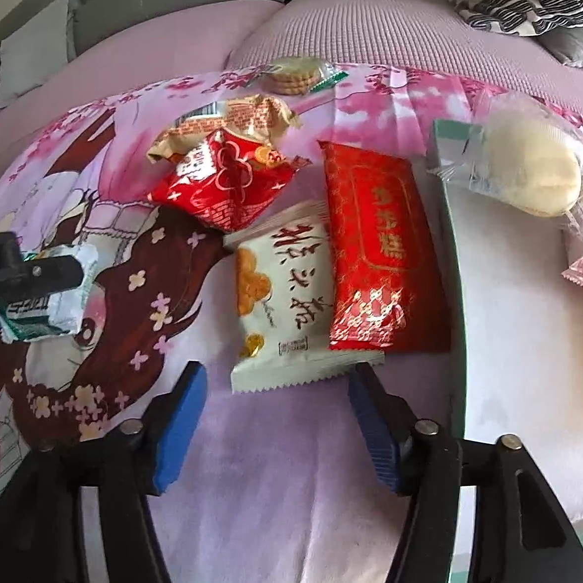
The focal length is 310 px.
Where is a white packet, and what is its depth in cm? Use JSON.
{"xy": [290, 304], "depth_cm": 12.8}
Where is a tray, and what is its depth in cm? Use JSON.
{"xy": [519, 334], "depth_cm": 11.1}
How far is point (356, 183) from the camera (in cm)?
14.0
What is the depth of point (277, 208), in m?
0.168
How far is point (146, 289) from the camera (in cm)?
16.3
